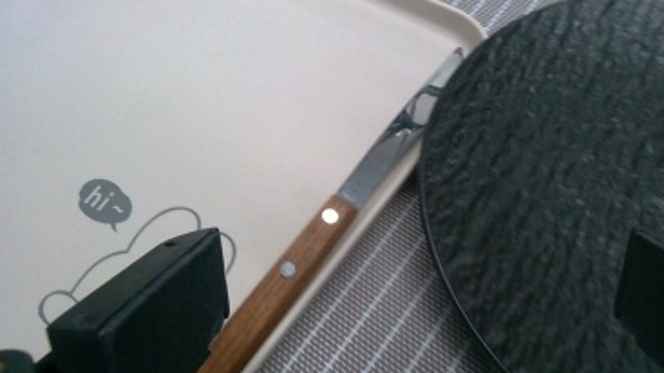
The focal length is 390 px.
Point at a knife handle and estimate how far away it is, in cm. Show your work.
Pixel: (246, 330)
Endpoints: (246, 298), (277, 322)
Size in the image = √((277 − 246)² + (322 − 298)²) = 39 px
Physical size ≈ 1.5 cm
Distance from the camera = focal length × physical size / size in the image = 390 × 1.5 / 39 = 15.0 cm
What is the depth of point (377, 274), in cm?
16.4
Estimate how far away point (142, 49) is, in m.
0.226
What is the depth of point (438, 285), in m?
0.160
